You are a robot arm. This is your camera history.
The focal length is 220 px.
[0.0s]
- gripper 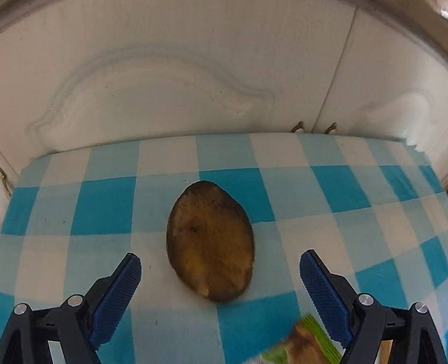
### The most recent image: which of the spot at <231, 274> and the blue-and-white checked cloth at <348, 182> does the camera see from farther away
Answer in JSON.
{"value": "blue-and-white checked cloth at <348, 182>"}

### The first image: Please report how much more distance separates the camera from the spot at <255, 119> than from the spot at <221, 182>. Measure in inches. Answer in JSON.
{"value_in": 1.7}

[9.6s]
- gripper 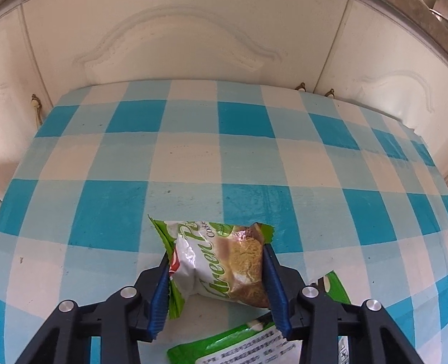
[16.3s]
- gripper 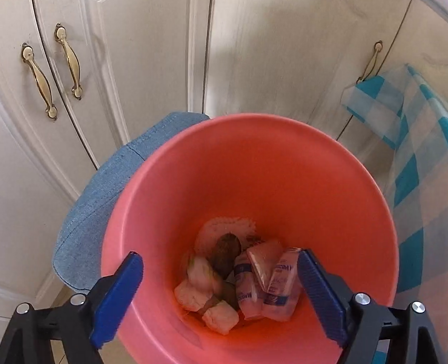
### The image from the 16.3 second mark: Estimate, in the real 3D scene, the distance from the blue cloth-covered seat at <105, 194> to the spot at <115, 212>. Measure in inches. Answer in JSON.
{"value_in": 2.3}

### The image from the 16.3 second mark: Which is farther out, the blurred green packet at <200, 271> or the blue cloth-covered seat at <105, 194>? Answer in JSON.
{"value": "blurred green packet"}

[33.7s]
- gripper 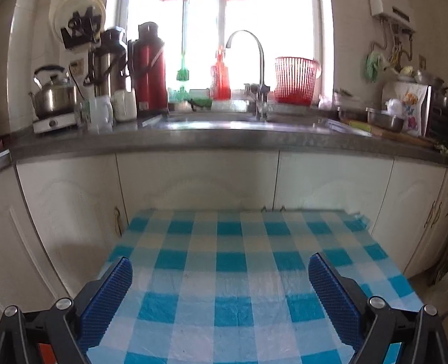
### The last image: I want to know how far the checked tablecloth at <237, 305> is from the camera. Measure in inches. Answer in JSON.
{"value_in": 11.5}

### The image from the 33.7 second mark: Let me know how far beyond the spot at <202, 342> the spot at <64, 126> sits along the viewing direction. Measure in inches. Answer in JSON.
{"value_in": 16.9}

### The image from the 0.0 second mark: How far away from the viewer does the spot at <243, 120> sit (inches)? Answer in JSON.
{"value_in": 9.1}

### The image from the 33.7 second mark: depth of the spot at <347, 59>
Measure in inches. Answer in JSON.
{"value_in": 34.8}

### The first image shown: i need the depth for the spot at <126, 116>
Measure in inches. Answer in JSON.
{"value_in": 7.6}

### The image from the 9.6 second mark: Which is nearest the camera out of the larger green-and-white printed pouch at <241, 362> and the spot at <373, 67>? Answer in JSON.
{"value": "larger green-and-white printed pouch at <241, 362>"}

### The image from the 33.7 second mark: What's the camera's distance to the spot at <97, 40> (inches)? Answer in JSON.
{"value_in": 30.1}

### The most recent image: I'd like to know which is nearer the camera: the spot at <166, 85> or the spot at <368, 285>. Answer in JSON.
{"value": "spot at <368, 285>"}

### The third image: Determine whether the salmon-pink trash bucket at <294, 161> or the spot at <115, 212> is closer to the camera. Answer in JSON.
{"value": "spot at <115, 212>"}

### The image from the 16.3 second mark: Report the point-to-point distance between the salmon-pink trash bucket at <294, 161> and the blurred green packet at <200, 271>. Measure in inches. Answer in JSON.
{"value_in": 7.5}

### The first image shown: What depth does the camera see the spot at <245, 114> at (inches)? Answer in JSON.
{"value_in": 8.8}

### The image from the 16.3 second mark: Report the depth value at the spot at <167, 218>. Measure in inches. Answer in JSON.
{"value_in": 8.0}

